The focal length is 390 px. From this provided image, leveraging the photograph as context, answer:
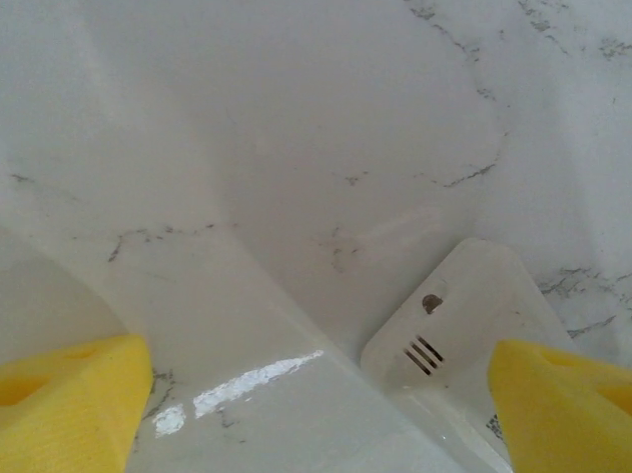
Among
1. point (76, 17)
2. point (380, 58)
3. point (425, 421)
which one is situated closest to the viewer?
point (76, 17)

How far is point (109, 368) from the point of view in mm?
78

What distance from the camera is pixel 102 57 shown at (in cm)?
7.9

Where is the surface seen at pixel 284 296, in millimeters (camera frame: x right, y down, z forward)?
(-8, 16, 102)

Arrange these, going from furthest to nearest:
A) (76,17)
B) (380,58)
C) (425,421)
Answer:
(425,421) > (380,58) > (76,17)

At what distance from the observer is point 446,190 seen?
0.373ft

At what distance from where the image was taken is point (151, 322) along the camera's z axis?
0.092 m

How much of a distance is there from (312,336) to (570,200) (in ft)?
0.324

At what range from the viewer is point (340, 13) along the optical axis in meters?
0.094

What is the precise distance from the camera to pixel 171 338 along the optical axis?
0.094m

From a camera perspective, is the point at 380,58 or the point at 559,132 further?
the point at 559,132

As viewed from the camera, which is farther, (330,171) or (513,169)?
(513,169)

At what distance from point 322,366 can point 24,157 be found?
0.086 meters

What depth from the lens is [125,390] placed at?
0.278 ft

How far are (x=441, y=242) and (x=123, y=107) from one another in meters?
0.090

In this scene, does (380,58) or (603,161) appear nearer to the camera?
(380,58)

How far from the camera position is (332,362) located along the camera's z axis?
0.111m

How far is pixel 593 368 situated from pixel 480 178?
0.198ft

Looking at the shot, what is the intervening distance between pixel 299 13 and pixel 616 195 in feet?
0.418

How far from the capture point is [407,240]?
0.112 metres

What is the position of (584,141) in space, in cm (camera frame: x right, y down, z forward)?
(9.0, -3.2, 12.9)

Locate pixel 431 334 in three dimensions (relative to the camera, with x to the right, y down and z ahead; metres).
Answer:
(0.032, 0.027, 0.109)

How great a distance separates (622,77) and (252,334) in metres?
0.146
